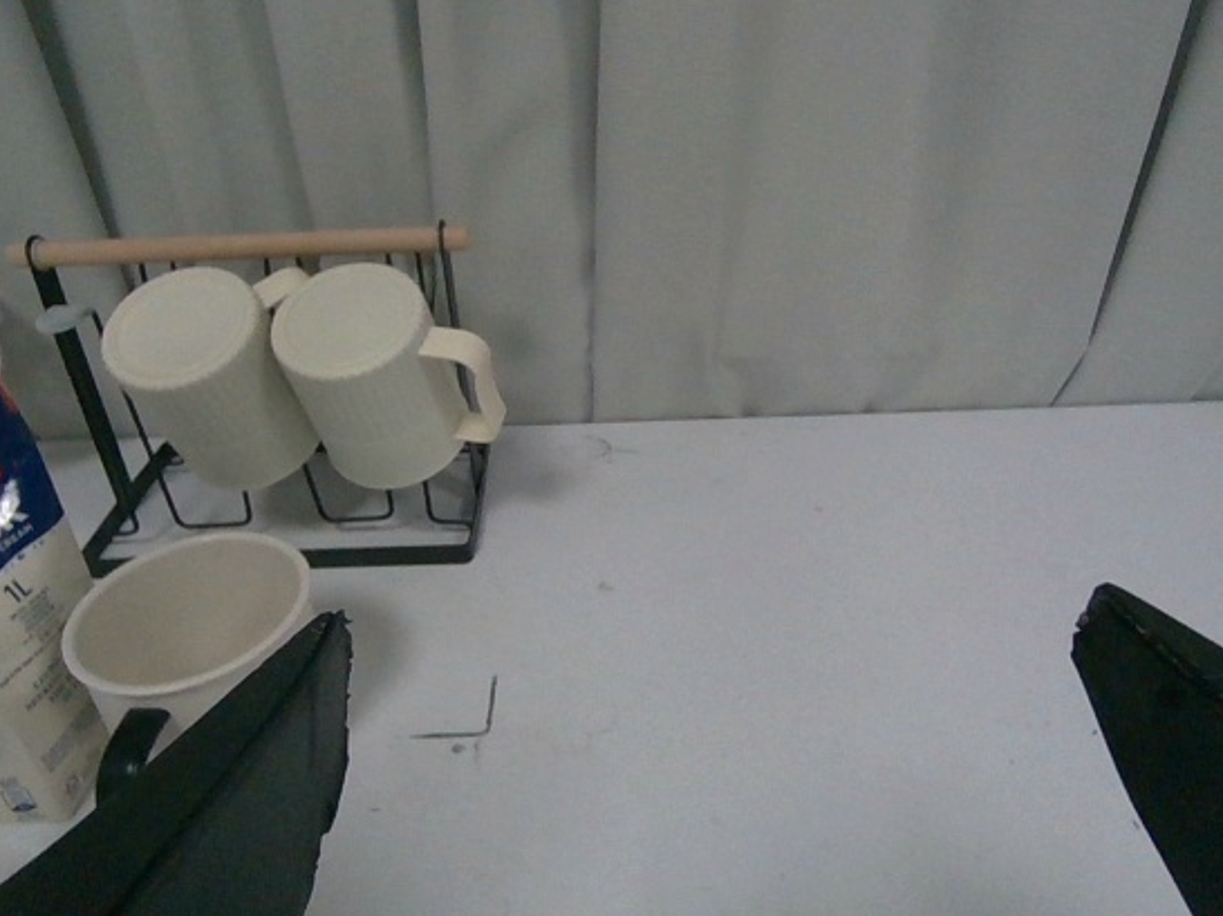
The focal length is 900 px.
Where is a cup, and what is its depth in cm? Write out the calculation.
Position in the image: (189, 339)
Edge pixels: (150, 281), (290, 471)
Apparent size = sqrt((290 - 150)^2 + (471 - 281)^2) = 236 px
Physical size ≈ 11.6 cm
Depth = focal length * physical size / apparent size = 900 * 11.6 / 236 = 44.2 cm
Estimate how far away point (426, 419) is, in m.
0.45
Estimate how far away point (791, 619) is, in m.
0.47
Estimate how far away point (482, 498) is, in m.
0.55
